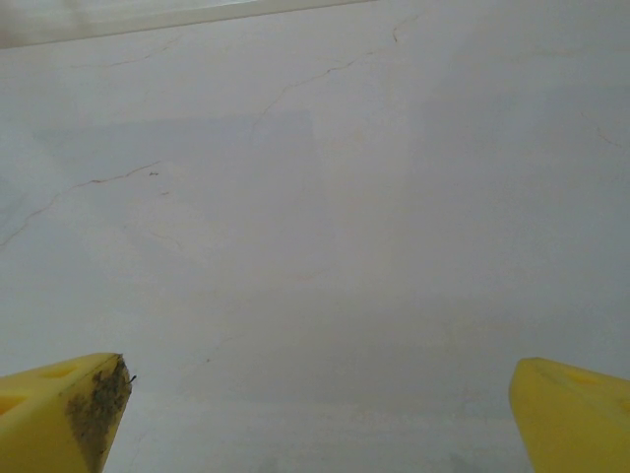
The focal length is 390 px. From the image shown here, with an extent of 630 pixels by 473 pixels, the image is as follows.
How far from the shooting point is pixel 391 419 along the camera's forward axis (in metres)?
0.15

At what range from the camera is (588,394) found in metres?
0.07

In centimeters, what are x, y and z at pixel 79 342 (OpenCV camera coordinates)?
(-11.5, 5.2, 18.8)

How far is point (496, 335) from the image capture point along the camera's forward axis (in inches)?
6.30

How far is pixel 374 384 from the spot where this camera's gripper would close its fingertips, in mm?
71

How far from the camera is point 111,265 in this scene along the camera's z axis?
215 millimetres

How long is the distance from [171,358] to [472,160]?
192mm

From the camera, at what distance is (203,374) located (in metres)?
0.17

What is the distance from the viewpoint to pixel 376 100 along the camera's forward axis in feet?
0.89

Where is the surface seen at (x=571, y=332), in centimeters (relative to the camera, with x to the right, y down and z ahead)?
(10.5, 3.9, 15.6)

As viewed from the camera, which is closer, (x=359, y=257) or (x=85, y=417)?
(x=85, y=417)

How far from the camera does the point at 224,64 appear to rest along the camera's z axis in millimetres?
335

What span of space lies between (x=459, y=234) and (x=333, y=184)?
76 mm

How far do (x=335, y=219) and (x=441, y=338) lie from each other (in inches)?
3.27

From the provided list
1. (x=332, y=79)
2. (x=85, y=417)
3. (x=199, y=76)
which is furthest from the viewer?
(x=199, y=76)

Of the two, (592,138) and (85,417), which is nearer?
(85,417)

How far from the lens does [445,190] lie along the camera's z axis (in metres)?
0.21

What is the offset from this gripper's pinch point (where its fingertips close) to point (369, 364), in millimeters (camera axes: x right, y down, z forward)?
(22, 19, 67)

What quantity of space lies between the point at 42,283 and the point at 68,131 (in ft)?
0.50

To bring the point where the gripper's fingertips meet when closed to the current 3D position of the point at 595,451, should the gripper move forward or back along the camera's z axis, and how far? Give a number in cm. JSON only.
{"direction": "back", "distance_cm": 2.7}

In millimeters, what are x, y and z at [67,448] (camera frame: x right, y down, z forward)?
(-48, 41, 74)

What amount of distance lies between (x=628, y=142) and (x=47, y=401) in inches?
10.98

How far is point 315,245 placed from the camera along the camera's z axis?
20.2cm

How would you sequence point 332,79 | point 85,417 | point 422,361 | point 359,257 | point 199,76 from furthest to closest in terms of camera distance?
1. point 199,76
2. point 332,79
3. point 359,257
4. point 422,361
5. point 85,417

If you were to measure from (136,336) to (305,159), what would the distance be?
0.457 feet

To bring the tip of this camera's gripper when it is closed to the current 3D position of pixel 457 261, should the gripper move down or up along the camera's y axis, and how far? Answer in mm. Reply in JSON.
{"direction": "up", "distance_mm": 22}
